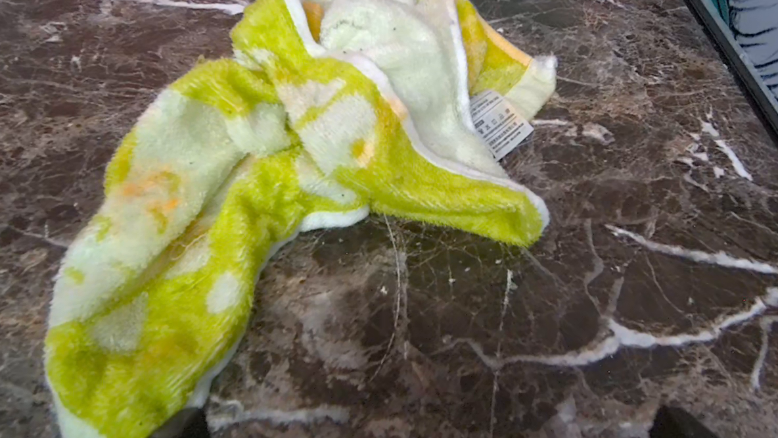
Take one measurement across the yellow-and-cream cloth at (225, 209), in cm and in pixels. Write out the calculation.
Real size ≈ 22.9 cm
Edge pixels: (52, 303), (520, 51)
Size in the image = √((520 - 52)² + (303 - 51)²) = 532 px
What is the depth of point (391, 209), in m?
0.18
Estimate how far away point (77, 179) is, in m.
0.19
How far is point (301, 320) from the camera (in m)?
0.17
